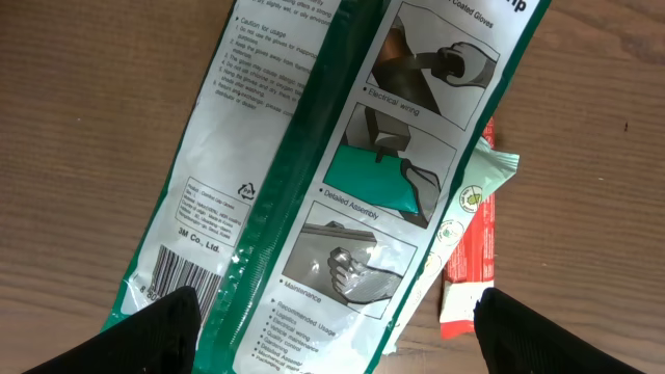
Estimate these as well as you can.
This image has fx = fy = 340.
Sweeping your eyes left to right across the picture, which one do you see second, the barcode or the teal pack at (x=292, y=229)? the teal pack
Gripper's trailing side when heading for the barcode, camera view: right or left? right
